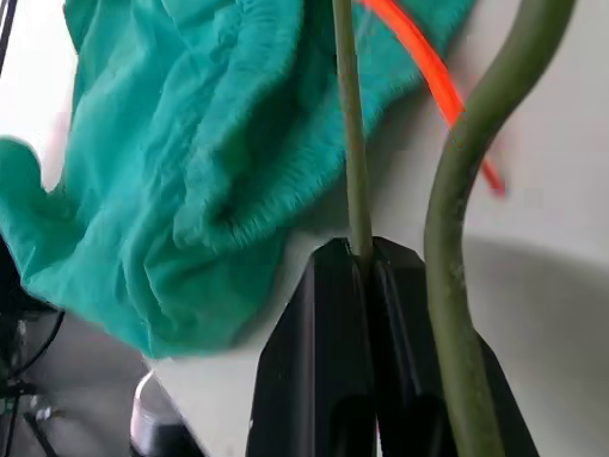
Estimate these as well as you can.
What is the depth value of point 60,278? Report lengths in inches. Approximately 8.4 inches.
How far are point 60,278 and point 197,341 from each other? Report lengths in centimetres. About 9.3 centimetres apart.
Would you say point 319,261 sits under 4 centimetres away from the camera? No.
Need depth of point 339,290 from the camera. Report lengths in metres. It's about 0.071 metres away.
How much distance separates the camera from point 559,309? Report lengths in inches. Close to 3.8 inches.
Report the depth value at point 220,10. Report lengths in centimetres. It's 15.0 centimetres away.
